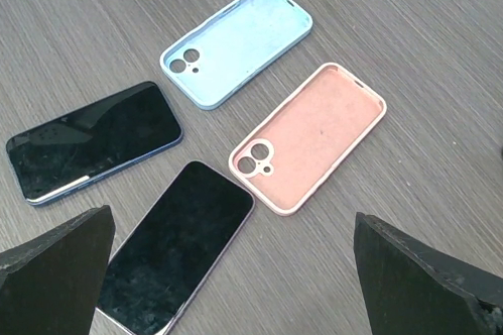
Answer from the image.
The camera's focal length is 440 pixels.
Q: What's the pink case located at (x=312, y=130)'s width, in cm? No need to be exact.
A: Approximately 8cm.
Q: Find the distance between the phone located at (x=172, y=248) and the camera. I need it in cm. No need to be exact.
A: Around 35cm.
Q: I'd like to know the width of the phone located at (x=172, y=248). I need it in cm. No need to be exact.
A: Somewhere near 7cm.
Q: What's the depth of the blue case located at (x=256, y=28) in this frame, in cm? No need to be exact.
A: The depth is 44cm.
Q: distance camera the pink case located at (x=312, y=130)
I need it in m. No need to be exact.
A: The pink case located at (x=312, y=130) sits about 0.40m away.
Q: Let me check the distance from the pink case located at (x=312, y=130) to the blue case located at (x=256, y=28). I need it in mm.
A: Around 126mm, point to point.
